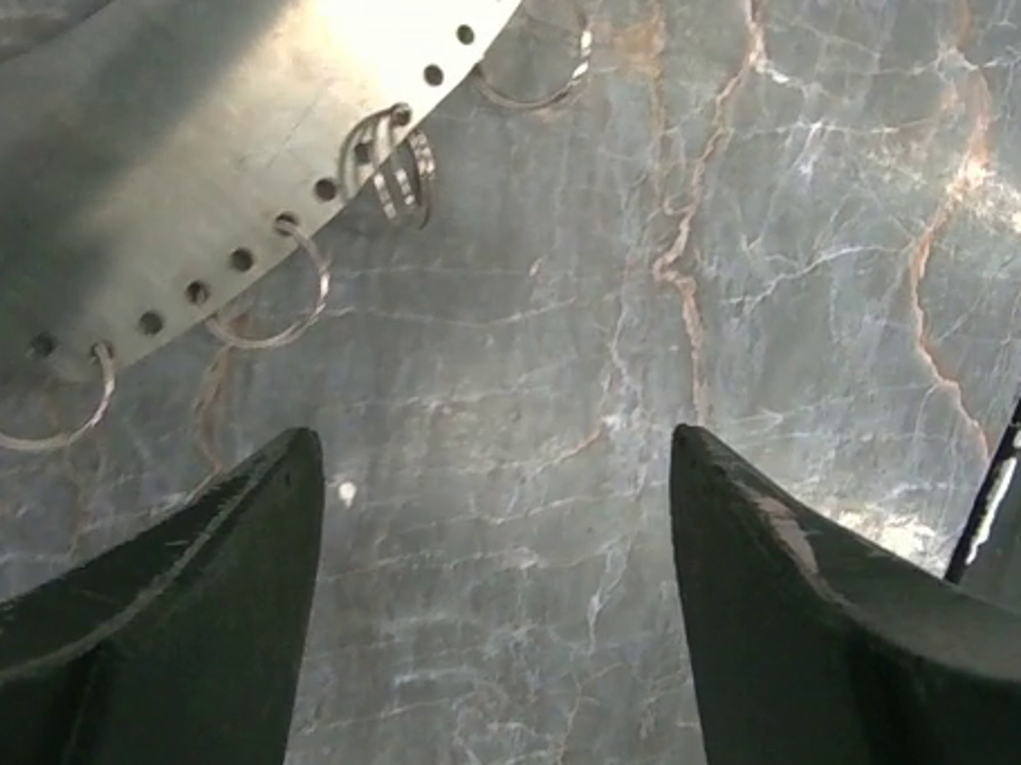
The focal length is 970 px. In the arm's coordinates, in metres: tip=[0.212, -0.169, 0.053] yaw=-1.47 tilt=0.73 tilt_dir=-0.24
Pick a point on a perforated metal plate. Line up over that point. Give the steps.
Perforated metal plate: pixel (16, 207)
Spot straight below the gripper: (425, 372)
Offset right in the picture ≈ -0.070 m
Offset up in the picture ≈ 0.035 m
Picture right, in the arm's axes = (cos(yaw), sin(yaw)) = (cos(-1.47), sin(-1.47)) = (0.101, -0.995)
Picture up, in the arm's axes = (-sin(yaw), cos(yaw)) = (0.995, 0.101)
Move = offset right * picture right + offset up * picture up = -0.070 * (0.101, -0.995) + 0.035 * (0.995, 0.101) = (0.028, 0.073) m
Target = tip + move = (0.212, -0.169) + (0.028, 0.073) = (0.240, -0.096) m
Length of the move = sqrt(0.028^2 + 0.073^2) = 0.078 m
Already lined up (within 0.02 m)? 0.078 >= 0.02, so no
